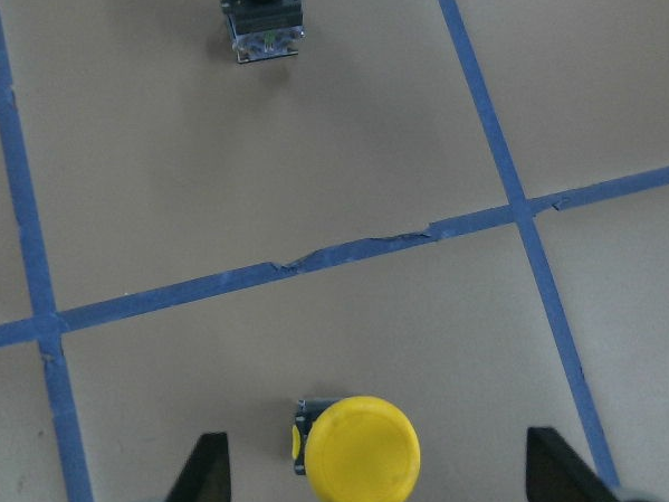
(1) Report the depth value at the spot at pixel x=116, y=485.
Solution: 22.6 centimeters
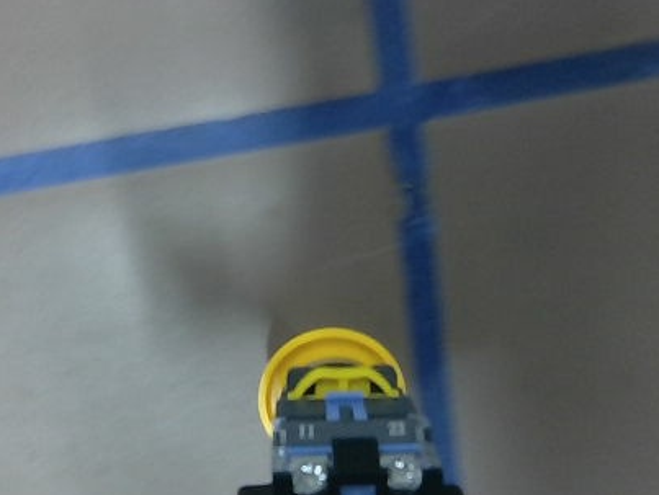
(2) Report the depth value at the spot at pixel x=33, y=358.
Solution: 21.5 centimeters
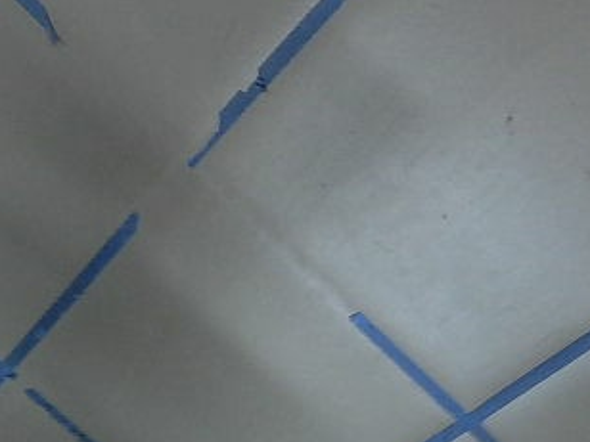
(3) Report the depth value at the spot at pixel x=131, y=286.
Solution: 58.7 centimeters
